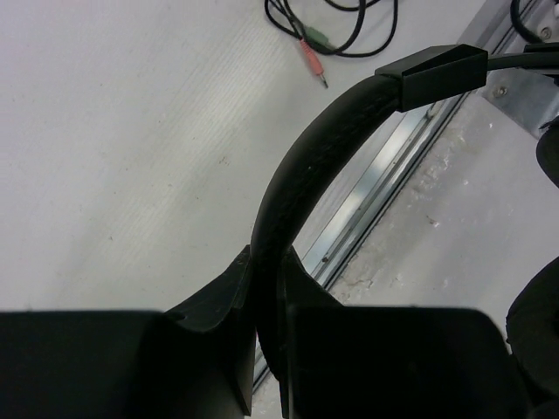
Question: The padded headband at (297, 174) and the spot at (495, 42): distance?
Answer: The spot at (495, 42) lies at a distance from the padded headband at (297, 174) of about 32.4 cm.

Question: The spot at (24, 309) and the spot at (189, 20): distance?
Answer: The spot at (189, 20) lies at a distance from the spot at (24, 309) of about 30.9 cm.

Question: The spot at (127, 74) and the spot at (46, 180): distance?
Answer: The spot at (46, 180) lies at a distance from the spot at (127, 74) of about 12.0 cm.

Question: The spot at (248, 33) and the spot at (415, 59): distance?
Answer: The spot at (415, 59) lies at a distance from the spot at (248, 33) of about 23.9 cm.

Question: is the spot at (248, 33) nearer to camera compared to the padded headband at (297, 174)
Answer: Nope.

